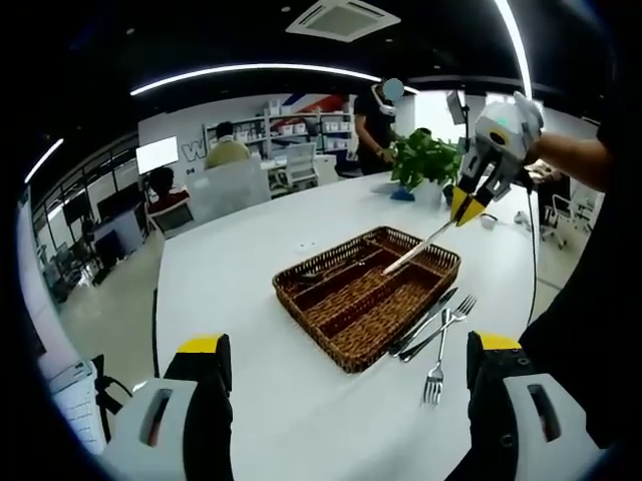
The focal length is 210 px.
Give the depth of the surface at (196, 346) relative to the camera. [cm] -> 8 centimetres
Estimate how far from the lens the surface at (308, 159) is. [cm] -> 277 centimetres
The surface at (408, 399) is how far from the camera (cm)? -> 23 centimetres
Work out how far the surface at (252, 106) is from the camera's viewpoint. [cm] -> 401 centimetres
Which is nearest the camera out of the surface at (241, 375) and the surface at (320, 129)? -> The surface at (241, 375)
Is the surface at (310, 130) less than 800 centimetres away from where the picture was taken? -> Yes
